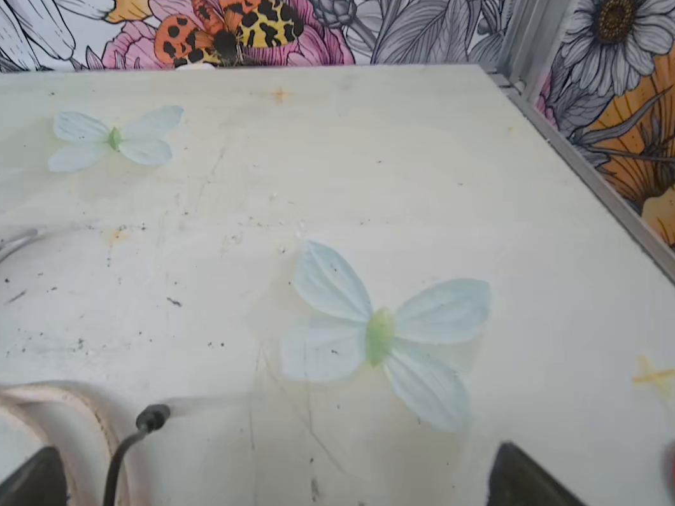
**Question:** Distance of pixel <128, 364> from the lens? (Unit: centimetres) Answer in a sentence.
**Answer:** It's about 18.9 cm away.

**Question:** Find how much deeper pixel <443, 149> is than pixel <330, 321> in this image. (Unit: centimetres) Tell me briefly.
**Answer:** Estimated 11.3 cm.

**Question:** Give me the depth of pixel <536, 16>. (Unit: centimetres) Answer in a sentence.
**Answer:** I'd estimate 44.7 cm.

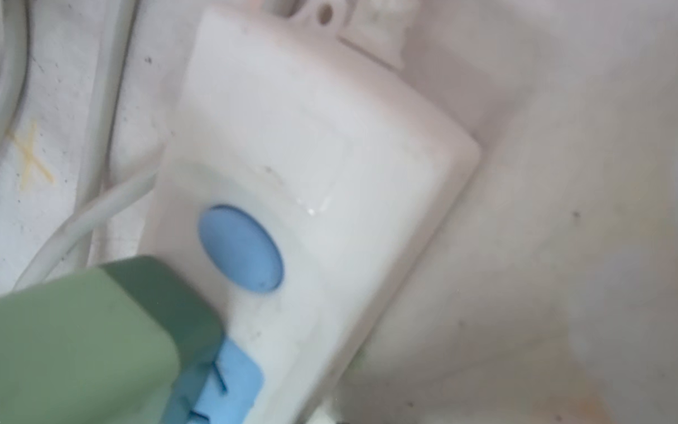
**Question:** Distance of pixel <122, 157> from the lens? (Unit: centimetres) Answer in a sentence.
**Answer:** It's about 12.1 cm away.

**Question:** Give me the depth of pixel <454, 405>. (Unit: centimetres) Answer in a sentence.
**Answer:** I'd estimate 8.7 cm.

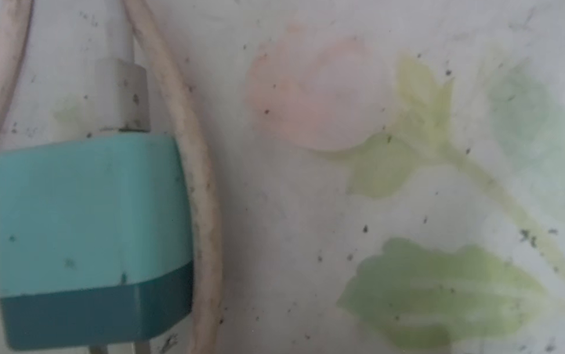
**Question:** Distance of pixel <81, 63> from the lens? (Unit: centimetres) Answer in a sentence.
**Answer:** It's about 13.6 cm away.

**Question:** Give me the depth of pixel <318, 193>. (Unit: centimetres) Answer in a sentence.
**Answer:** I'd estimate 11.1 cm.

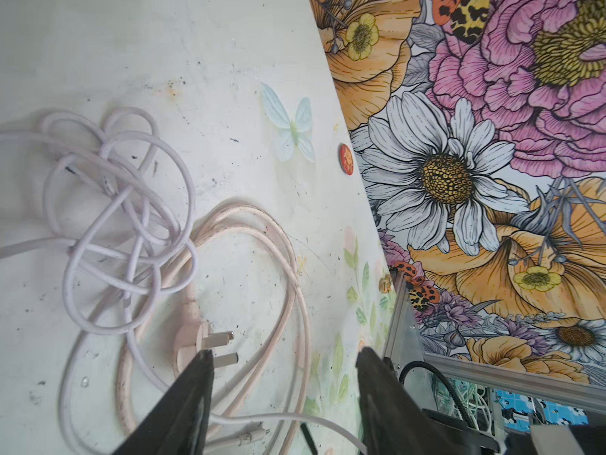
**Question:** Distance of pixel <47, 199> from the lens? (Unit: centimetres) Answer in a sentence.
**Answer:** It's about 12.4 cm away.

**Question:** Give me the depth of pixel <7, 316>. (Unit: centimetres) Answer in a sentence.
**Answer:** I'd estimate 11.3 cm.

